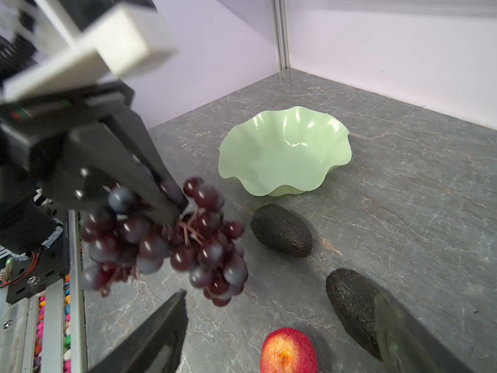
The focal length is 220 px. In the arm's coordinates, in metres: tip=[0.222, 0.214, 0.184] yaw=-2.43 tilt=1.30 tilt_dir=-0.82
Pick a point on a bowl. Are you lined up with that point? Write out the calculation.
Bowl: pixel (285, 154)
Going straight down, the gripper lands at: (297, 367)
Error right in the picture ≈ -0.003 m
Error up in the picture ≈ 0.327 m
Picture right, in the arm's axes = (cos(yaw), sin(yaw)) = (cos(-2.43), sin(-2.43)) = (-0.757, -0.653)
Picture up, in the arm's axes = (-sin(yaw), cos(yaw)) = (0.653, -0.757)
Move = error right × picture right + error up × picture up = -0.003 × (-0.757, -0.653) + 0.327 × (0.653, -0.757) = (0.216, -0.246) m
New position = tip + move = (0.222, 0.214) + (0.216, -0.246) = (0.438, -0.032) m
Length of the move = √(0.216² + (-0.246)²) = 0.327 m
Lined up (within 0.02 m)? 0.327 ≥ 0.02, so no
